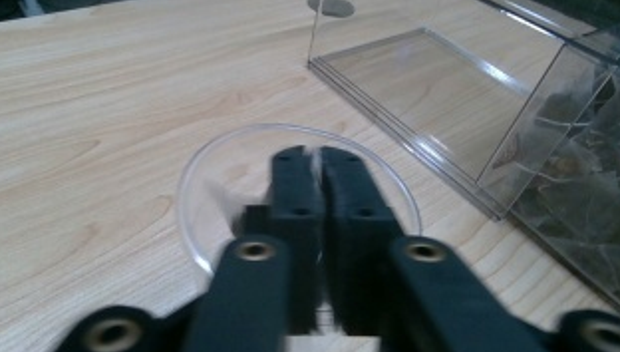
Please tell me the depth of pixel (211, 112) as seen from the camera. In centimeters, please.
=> 29.0
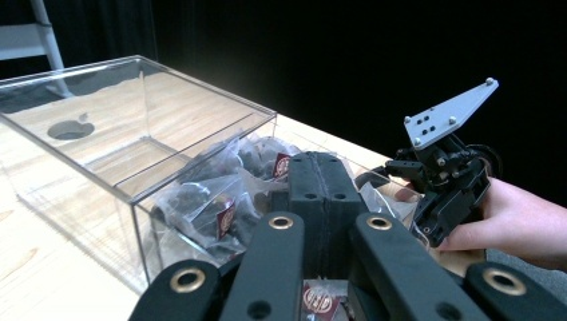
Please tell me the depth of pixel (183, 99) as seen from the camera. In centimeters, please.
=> 32.2
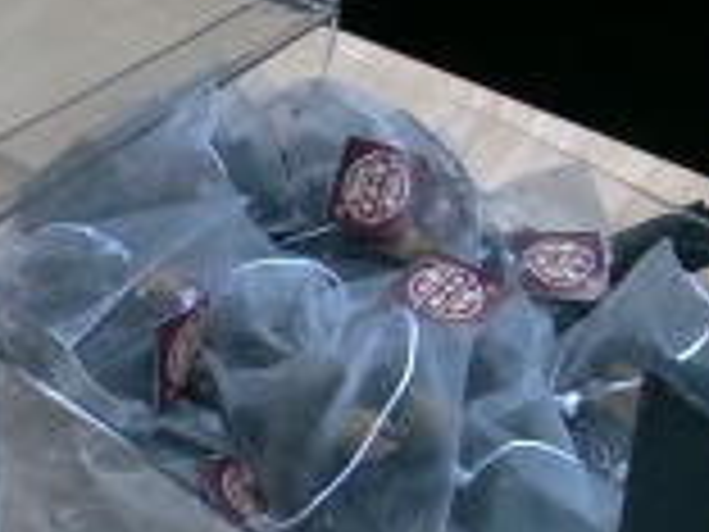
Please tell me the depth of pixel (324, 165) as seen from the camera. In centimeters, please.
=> 23.7
